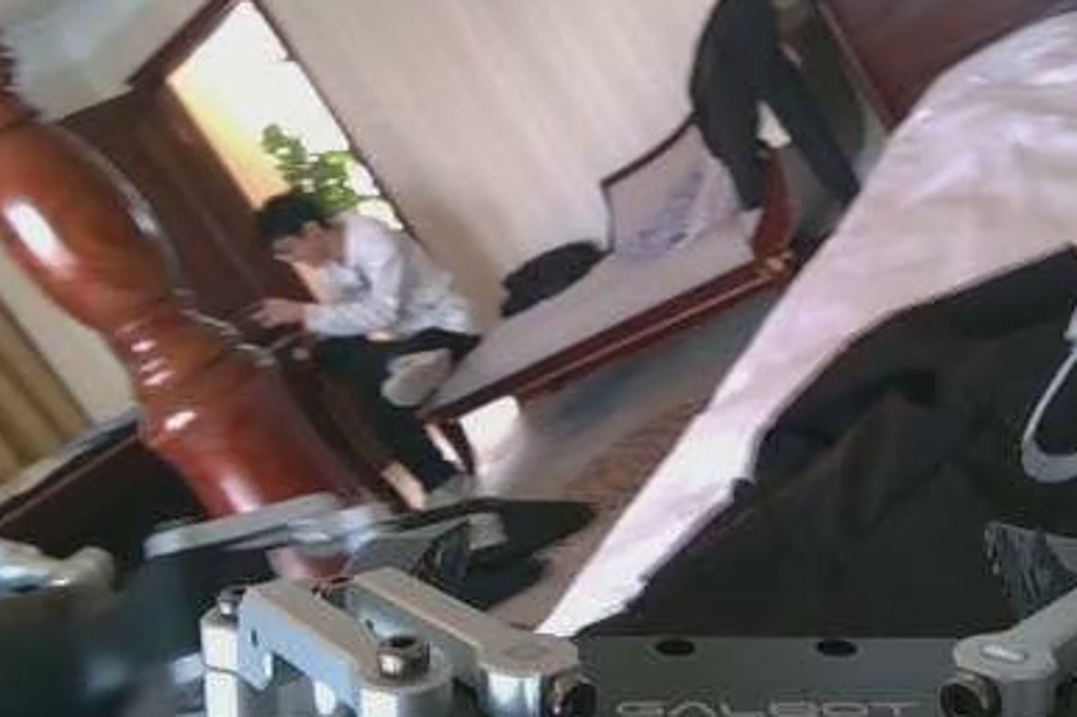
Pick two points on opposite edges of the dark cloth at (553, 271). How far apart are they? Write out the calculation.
True span ≈ 41.5 cm
Opposite edges: (505, 296), (600, 248)
Apparent span = √((600 - 505)² + (296 - 248)²) = 106 px
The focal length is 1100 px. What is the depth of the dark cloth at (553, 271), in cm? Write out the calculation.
Distance = focal length · true span / apparent span = 1100 · 41.5 / 106 = 430.7 cm
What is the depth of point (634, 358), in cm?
410.4
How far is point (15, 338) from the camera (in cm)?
491.9
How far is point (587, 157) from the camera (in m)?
4.11
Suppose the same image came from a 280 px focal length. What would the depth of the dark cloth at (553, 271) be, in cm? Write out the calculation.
Distance = focal length · true span / apparent span = 280 · 41.5 / 106 = 109.6 cm
